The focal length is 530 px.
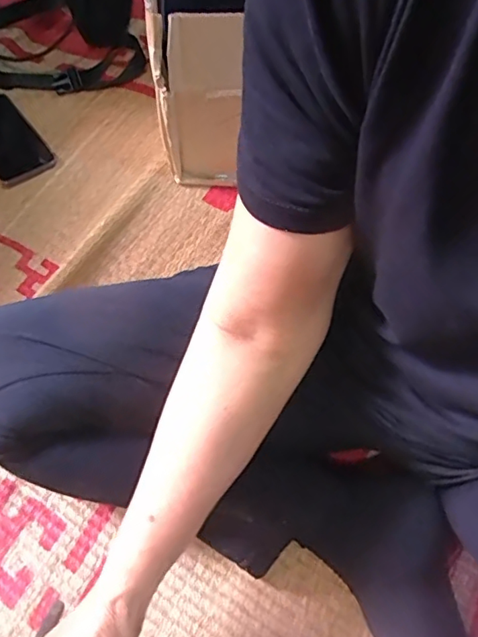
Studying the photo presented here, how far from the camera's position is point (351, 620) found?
46.9cm

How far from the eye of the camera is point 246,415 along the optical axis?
14.29 inches

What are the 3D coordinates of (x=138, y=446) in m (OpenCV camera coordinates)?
(-0.077, 0.096, 0.412)

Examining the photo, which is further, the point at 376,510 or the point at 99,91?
the point at 99,91

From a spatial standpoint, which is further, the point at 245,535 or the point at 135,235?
the point at 135,235

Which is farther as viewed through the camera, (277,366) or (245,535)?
(245,535)

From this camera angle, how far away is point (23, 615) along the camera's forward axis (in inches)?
17.38

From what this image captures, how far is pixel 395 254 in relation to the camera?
244mm

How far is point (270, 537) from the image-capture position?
1.476 feet

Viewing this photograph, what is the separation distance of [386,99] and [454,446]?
0.247 metres

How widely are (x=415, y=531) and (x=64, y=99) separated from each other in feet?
2.150

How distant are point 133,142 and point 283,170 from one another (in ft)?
1.620

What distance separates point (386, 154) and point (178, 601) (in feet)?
1.316

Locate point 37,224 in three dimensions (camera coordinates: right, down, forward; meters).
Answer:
(-0.238, -0.111, 0.609)

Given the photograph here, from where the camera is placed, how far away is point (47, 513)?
477 millimetres

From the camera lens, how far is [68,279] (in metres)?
0.565

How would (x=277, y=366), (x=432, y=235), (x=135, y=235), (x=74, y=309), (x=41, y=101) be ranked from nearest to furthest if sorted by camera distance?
1. (x=432, y=235)
2. (x=277, y=366)
3. (x=74, y=309)
4. (x=135, y=235)
5. (x=41, y=101)

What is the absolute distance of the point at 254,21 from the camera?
8.56 inches

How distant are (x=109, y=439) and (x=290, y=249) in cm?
22.2

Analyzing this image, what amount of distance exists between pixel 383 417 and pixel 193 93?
1.181ft

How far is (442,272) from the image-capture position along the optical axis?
0.227 meters

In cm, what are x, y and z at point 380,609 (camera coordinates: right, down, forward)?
(10.6, 21.9, 43.5)

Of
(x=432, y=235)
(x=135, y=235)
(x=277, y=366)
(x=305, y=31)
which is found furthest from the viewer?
(x=135, y=235)
